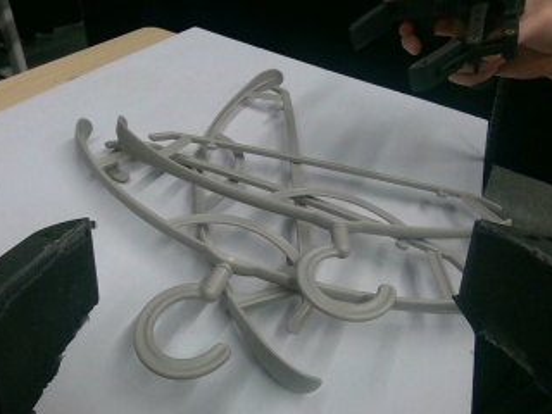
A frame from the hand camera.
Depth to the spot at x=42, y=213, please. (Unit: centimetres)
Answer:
29.9
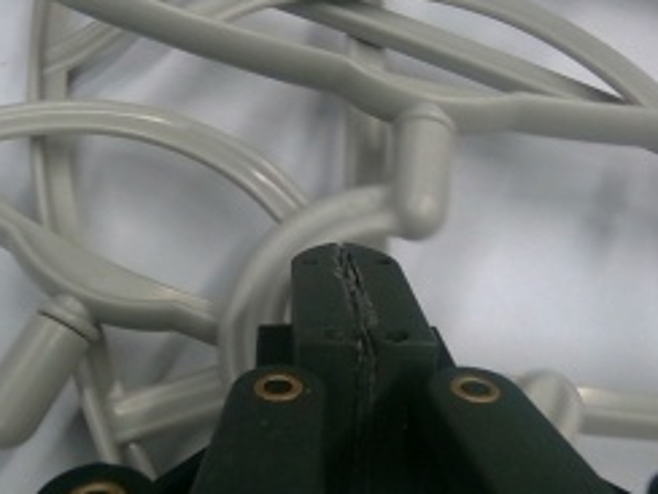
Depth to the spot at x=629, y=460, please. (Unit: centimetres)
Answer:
14.2
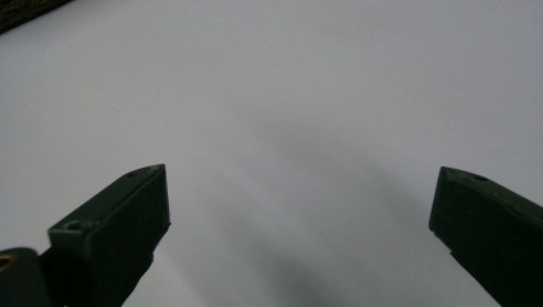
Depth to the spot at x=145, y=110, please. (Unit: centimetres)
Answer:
20.3
